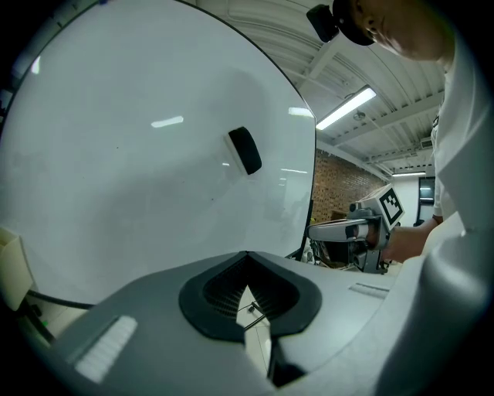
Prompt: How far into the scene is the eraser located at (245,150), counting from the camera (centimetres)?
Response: 26.5cm

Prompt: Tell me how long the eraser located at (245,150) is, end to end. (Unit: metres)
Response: 0.117m

